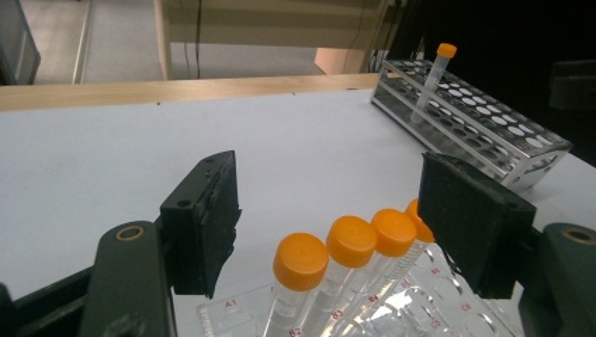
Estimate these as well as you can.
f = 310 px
**Pick the nearer of pixel x=540, y=90 and the tubes @ x=350, y=243. Answer in a sentence.**
Of the two, pixel x=540, y=90 and the tubes @ x=350, y=243, the one nearest the camera is the tubes @ x=350, y=243.

**what depth is pixel x=307, y=58 at
I need it in inches. Answer in a sentence.**
In camera coordinates, pixel x=307, y=58 has a depth of 100.3 inches.

**At what distance from the camera does pixel x=561, y=97 appear, in inches? Answer in a sentence.**
The camera's distance to pixel x=561, y=97 comes out to 9.3 inches.

**From the camera's point of view, which is nearer: pixel x=301, y=278 or pixel x=120, y=246? Answer in a sentence.**
Out of pixel x=301, y=278 and pixel x=120, y=246, closest to the camera is pixel x=120, y=246.

**which one closer to camera, pixel x=127, y=106 or pixel x=329, y=214? Answer in a sentence.**
Between pixel x=127, y=106 and pixel x=329, y=214, the one more in the foreground is pixel x=329, y=214.

**Distance of the tubes @ x=350, y=243 relative to pixel x=307, y=58, in inches? Answer in a sentence.**
Measured point to point, pixel x=307, y=58 and the tubes @ x=350, y=243 are 102.5 inches apart.

